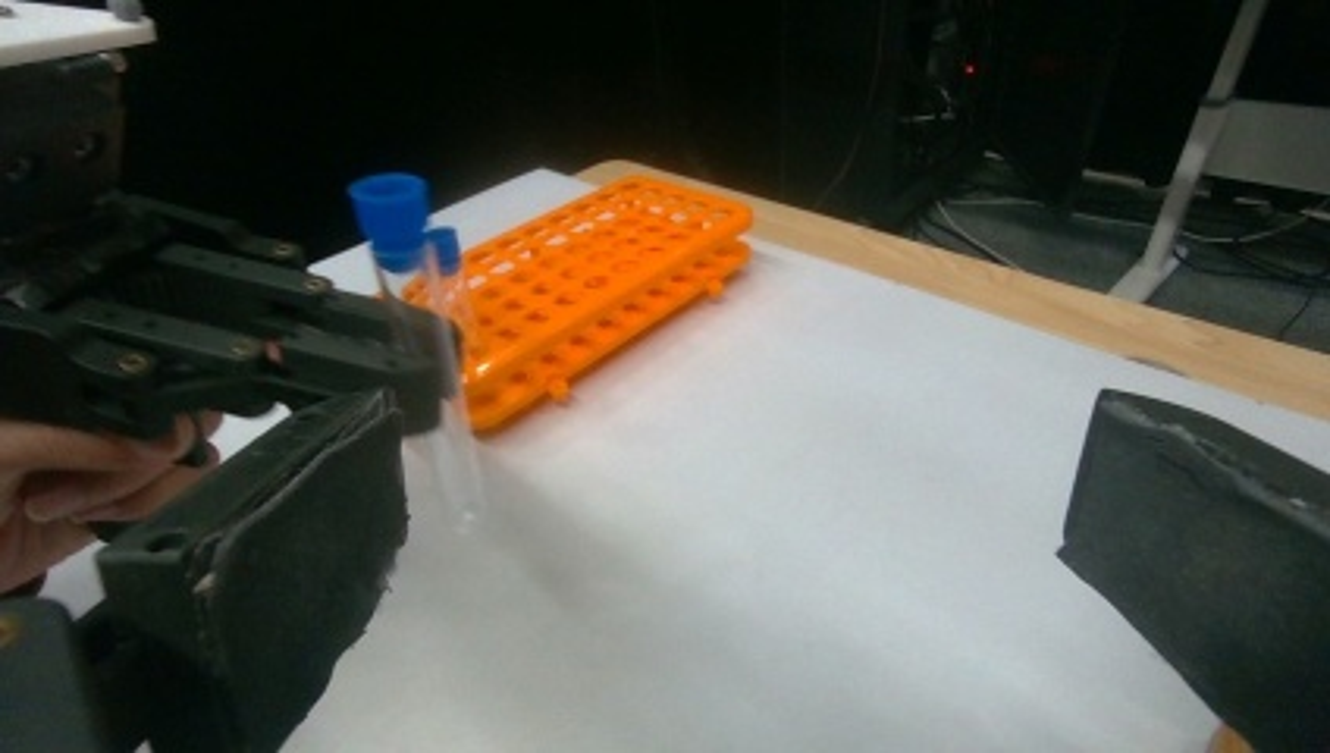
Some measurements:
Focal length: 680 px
### What's the blue cap at pixel x=390, y=202's width?
1.5 cm

### which one closer to camera, the blue cap at pixel x=390, y=202 or the orange rack at pixel x=594, y=271?
The blue cap

